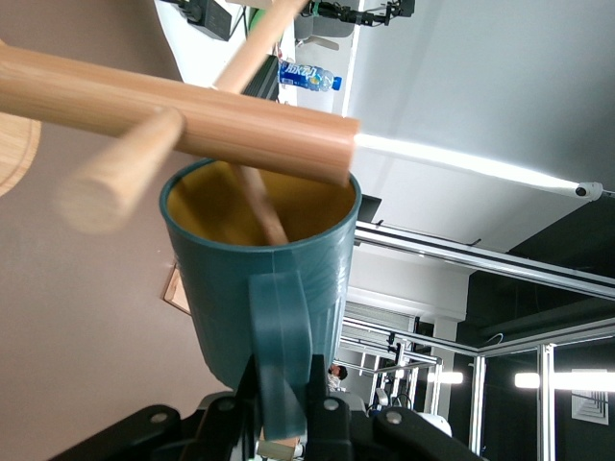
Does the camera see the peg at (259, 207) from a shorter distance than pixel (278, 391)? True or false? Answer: false
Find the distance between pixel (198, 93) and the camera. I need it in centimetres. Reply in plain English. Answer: In camera coordinates, pixel (198, 93) has a depth of 12.4 centimetres.
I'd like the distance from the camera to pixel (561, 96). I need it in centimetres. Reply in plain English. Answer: The distance from the camera to pixel (561, 96) is 275.9 centimetres.
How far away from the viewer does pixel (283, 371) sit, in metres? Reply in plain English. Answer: Pixel (283, 371) sits 0.122 metres from the camera.
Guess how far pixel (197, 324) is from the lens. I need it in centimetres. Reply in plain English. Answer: The camera is separated from pixel (197, 324) by 16.0 centimetres.
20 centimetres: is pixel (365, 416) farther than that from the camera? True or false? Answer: false
